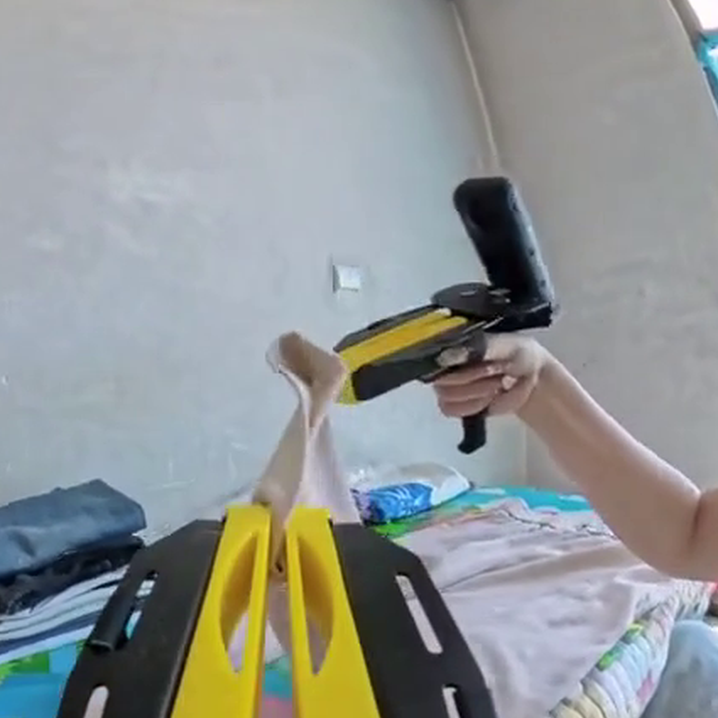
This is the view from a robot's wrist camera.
Input: What's the camera depth reading for the point at [541, 193]? Measure in feet. Format: JSON
Output: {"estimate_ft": 8.5}
Input: Give me the depth of the point at [431, 200]. Measure in feet. Format: JSON
Output: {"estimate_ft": 7.6}
Input: What's the range from the camera to the point at [190, 125]? Measure in feet. Format: JSON
Output: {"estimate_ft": 5.1}
Input: How far is the point at [323, 303] from where the picture was taken? Measure in feet. Format: JSON
Output: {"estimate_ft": 6.0}
Input: Range to the point at [456, 480]? Measure in feet. Format: JSON
Output: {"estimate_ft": 5.3}
Input: Which of the point at [97, 129] and the point at [372, 308] is the camera farther from? Format: JSON
Output: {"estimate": "point at [372, 308]"}
Input: Determine the distance from the point at [456, 480] to the point at [431, 200]. Measure in feet. Format: JSON
Output: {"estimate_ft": 4.5}
